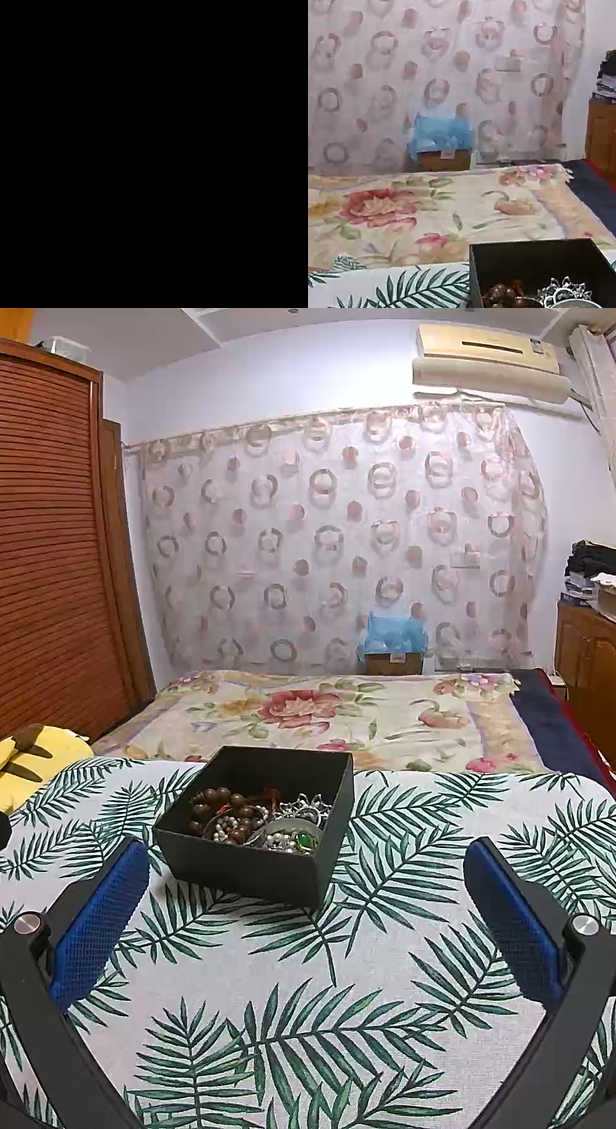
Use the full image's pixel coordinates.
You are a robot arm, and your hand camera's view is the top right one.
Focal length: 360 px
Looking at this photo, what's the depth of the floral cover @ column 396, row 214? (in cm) I'd estimate 116.3cm.
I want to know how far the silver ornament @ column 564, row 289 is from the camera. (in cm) Close to 33.3cm.
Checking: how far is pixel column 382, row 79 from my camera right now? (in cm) Depth: 204.7cm.
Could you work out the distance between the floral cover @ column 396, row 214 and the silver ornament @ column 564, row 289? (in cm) I'd say 88.9cm.
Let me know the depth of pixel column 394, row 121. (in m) Somewhere near 2.125m.
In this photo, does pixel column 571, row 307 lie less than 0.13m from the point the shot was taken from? Nope.
